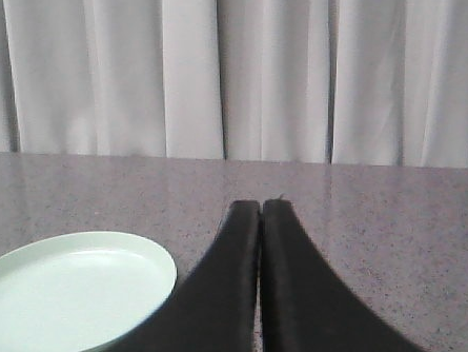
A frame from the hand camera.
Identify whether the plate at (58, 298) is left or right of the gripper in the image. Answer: left
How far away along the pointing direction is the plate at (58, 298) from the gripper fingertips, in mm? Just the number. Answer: 281
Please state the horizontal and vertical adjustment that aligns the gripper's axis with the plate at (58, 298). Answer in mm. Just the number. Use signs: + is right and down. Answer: -182, 263
